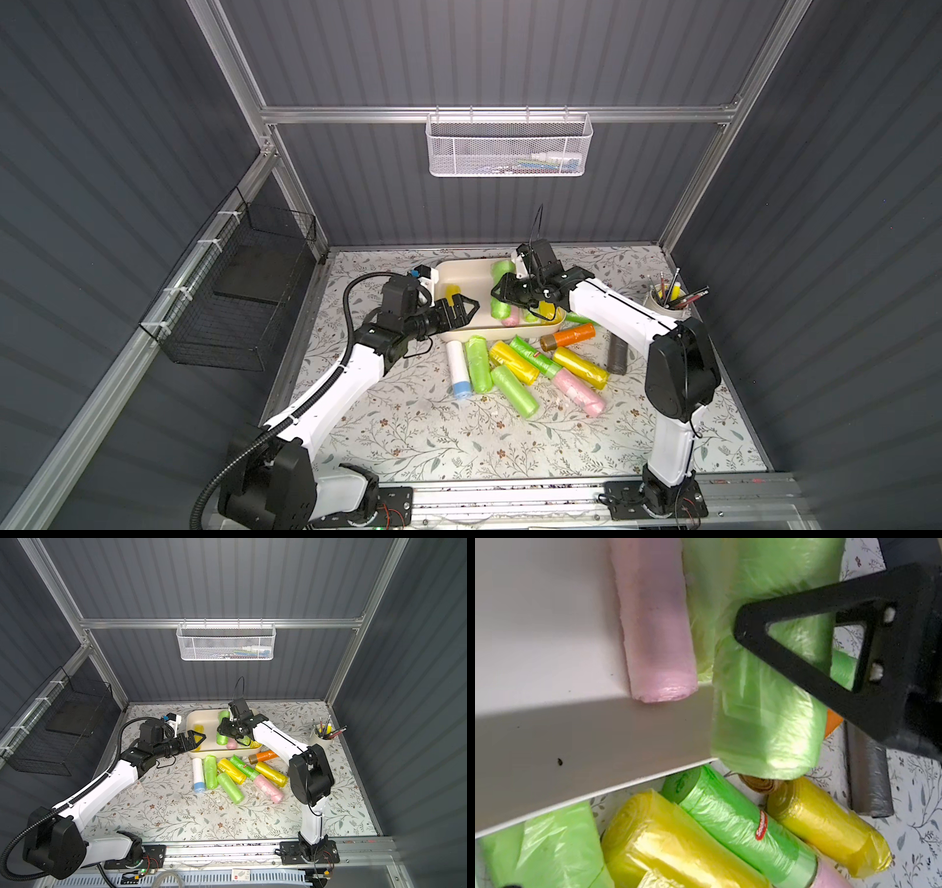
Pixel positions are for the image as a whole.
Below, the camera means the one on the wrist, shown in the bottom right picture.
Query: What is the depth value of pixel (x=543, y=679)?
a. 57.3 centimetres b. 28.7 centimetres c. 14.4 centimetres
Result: b
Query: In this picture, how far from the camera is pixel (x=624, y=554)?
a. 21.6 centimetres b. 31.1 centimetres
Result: b
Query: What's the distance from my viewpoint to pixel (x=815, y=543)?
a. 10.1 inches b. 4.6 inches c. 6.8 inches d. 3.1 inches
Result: c
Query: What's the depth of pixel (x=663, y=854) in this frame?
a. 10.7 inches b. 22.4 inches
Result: a
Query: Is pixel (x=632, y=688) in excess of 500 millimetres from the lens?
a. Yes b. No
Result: b
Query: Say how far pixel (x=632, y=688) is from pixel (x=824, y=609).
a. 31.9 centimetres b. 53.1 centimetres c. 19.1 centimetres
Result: c
